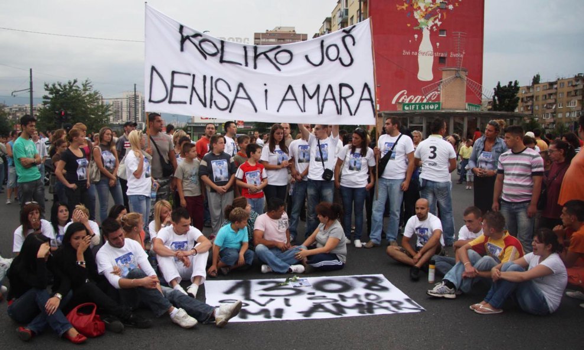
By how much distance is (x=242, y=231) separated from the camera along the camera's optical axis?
21.2 ft

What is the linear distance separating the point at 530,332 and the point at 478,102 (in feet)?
153

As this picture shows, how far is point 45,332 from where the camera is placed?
4414mm

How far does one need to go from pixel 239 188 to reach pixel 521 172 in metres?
4.22

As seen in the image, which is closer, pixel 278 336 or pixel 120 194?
pixel 278 336

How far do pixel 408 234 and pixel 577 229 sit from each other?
2.02 meters

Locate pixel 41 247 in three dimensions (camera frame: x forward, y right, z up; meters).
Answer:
(4.38, -2.29, -0.66)

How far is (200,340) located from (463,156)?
15.8 meters

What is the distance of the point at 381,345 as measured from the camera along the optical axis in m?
4.17

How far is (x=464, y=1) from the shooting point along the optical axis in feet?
156

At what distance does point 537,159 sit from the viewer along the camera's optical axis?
6.30 meters

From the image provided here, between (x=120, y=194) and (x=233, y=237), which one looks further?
(x=120, y=194)

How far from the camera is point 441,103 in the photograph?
41312 millimetres

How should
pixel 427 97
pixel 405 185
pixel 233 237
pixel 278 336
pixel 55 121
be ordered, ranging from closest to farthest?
1. pixel 278 336
2. pixel 233 237
3. pixel 405 185
4. pixel 55 121
5. pixel 427 97

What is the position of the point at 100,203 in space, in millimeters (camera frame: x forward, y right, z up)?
(8047, -3210, -486)

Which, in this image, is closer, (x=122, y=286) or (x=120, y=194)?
(x=122, y=286)

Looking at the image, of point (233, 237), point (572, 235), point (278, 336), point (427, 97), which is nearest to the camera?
point (278, 336)

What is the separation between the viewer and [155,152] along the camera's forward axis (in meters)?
7.94

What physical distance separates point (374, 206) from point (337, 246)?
5.12 ft

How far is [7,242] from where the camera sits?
7.96 metres

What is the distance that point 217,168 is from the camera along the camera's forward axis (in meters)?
7.71

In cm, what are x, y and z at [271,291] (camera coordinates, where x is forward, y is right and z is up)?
(559, -24, -136)

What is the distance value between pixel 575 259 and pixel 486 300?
47.4 inches
